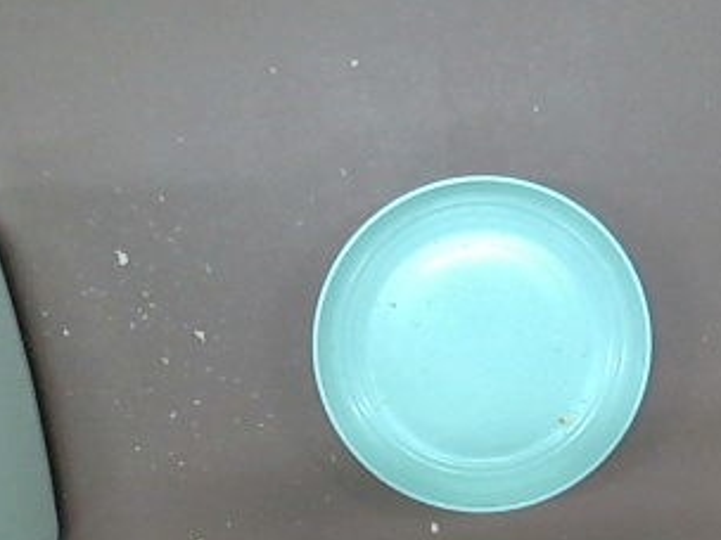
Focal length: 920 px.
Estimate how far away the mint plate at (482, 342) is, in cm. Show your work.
Physical span ≈ 19.9 cm
Edges: (388, 485), (575, 205)
Apparent span = √((575 - 388)² + (485 - 205)²) = 337 px
Distance = focal length × physical span / apparent span = 920 × 19.9 / 337 = 54.3 cm
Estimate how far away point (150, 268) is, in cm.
55.6
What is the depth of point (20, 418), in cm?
53.5
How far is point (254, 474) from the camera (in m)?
0.58
